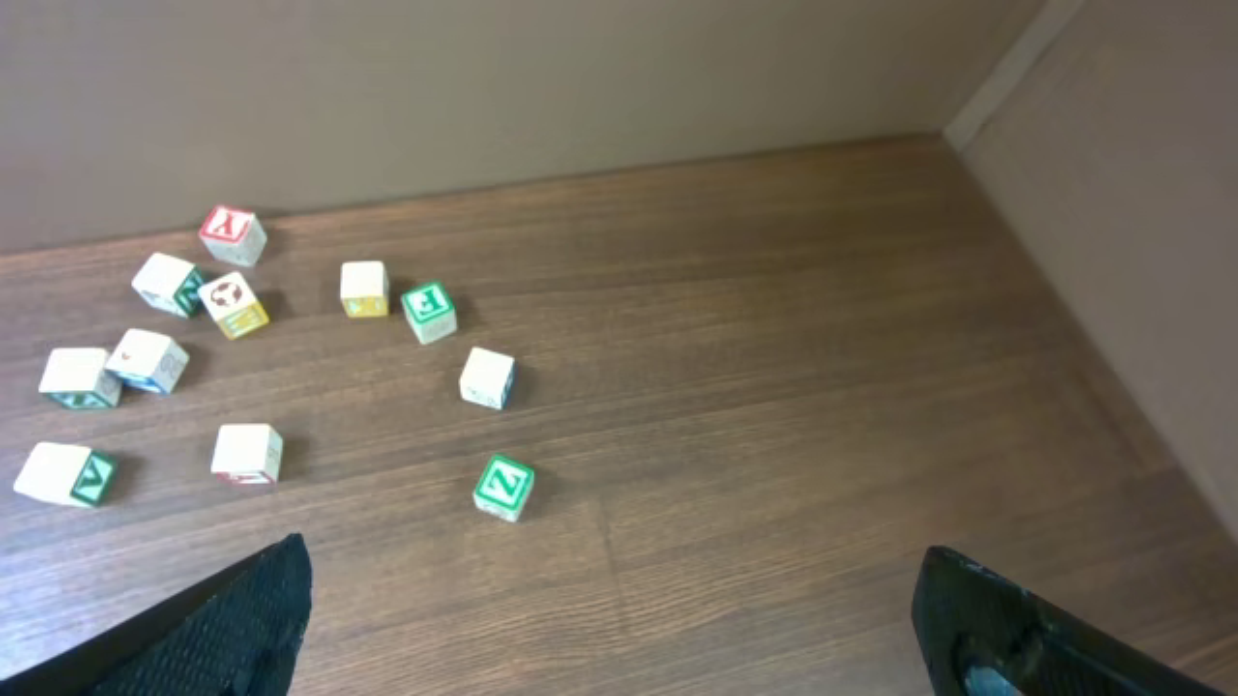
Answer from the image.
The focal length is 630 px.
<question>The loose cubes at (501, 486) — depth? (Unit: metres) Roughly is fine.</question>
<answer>That's 0.40 m.</answer>
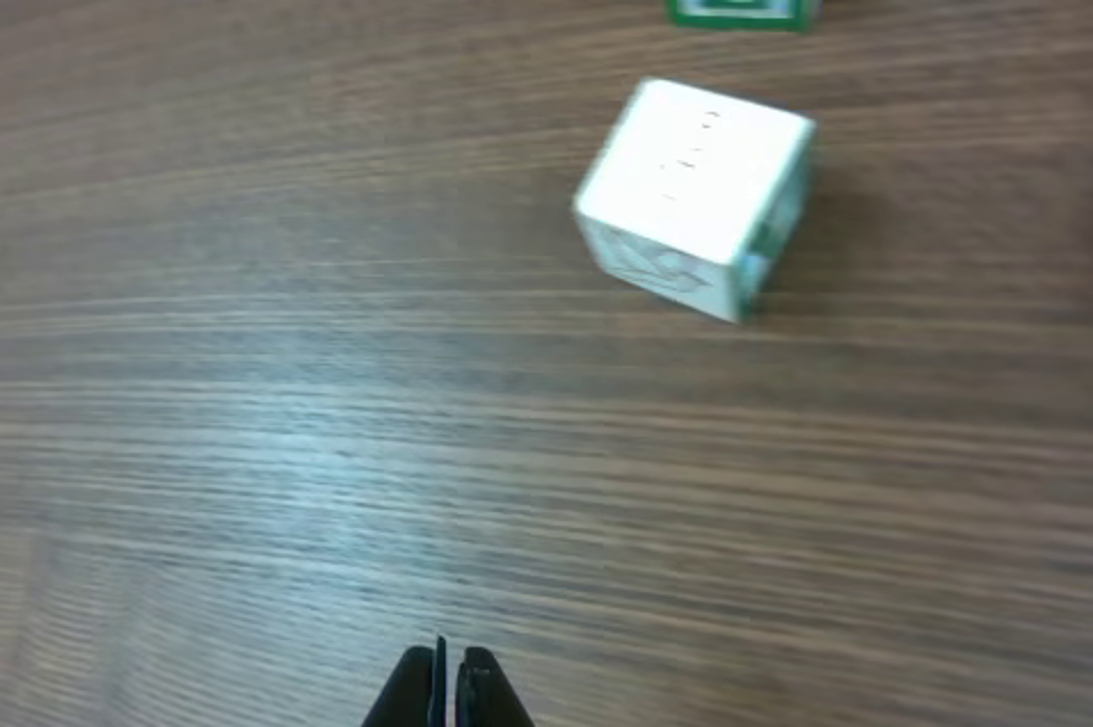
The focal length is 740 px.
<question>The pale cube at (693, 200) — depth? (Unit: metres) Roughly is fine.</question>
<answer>That's 0.13 m.</answer>
